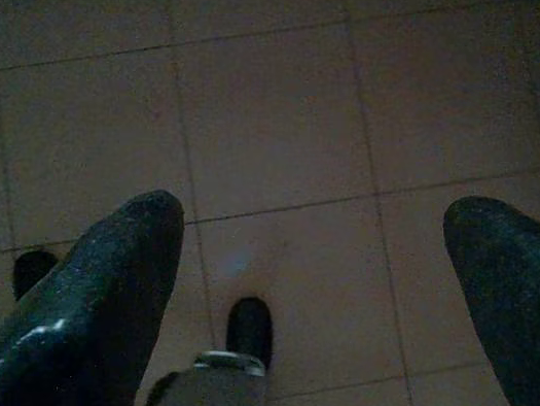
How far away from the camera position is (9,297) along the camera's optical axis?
2.248 ft

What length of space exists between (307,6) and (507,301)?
0.717 m

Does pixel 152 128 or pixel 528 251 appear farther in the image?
pixel 152 128

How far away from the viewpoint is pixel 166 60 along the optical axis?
2.282ft

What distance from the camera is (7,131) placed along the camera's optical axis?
2.271 feet

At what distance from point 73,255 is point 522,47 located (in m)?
0.844

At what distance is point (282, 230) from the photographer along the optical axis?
689mm

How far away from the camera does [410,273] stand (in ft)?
2.253

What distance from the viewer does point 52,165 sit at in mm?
690

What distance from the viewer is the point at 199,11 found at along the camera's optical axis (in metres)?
0.697

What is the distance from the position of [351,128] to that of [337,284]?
0.261m

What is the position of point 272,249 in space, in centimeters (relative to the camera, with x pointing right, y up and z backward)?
(0.4, -7.7, -69.0)

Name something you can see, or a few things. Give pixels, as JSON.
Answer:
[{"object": "tiled floor", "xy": [284, 102]}]

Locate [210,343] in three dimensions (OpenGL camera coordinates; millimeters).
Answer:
(-96, -226, -683)

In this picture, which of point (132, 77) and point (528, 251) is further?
point (132, 77)

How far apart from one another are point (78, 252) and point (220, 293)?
2.086 ft

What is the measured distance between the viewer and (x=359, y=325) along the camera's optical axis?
685 mm
